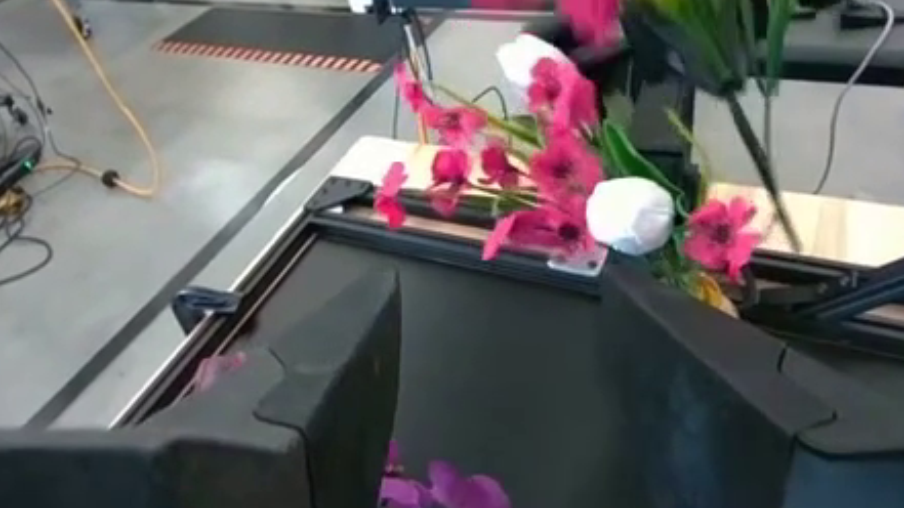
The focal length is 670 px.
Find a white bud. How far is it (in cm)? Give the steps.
Position in the image: (517, 58)
Opposite edges: (505, 75), (549, 44)
Apparent size = sqrt((549 - 505)^2 + (75 - 44)^2) = 54 px
Actual size: about 3.0 cm
Depth = focal length * actual size / apparent size = 670 * 3.0 / 54 = 37.2 cm
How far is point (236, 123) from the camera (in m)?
2.91
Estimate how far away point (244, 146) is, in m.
2.73
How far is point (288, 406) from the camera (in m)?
0.06
